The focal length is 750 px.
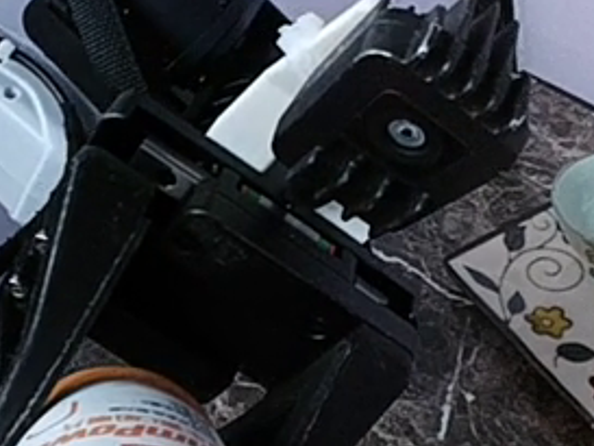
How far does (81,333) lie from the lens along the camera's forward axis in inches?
5.94

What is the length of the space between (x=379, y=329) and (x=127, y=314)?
0.070m

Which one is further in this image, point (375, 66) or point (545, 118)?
point (545, 118)

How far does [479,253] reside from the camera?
60.8 centimetres

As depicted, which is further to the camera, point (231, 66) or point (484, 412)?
point (484, 412)

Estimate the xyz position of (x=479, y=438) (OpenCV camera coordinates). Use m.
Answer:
(0.127, 0.142, 0.482)

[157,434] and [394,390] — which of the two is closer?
[157,434]

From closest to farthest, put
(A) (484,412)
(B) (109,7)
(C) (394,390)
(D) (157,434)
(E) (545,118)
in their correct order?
(D) (157,434) → (C) (394,390) → (B) (109,7) → (A) (484,412) → (E) (545,118)

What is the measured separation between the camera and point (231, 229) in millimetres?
177

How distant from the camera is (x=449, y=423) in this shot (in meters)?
0.498

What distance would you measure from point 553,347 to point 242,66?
0.366m

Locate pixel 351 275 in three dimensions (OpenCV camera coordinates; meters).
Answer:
(0.014, 0.013, 0.192)

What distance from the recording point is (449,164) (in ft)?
0.449

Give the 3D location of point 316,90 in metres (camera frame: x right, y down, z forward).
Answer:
(0.004, -0.025, 0.139)

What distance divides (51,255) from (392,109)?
7.7 centimetres

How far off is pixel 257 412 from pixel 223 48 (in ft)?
0.390

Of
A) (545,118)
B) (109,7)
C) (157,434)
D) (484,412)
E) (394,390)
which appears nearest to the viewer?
(157,434)

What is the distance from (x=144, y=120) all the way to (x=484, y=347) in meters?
0.421

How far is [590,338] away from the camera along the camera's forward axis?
520 mm

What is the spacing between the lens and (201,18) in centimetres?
23.7

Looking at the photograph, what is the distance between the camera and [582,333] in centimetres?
52.6

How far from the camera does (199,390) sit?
21.0 cm

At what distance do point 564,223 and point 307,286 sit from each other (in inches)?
16.16
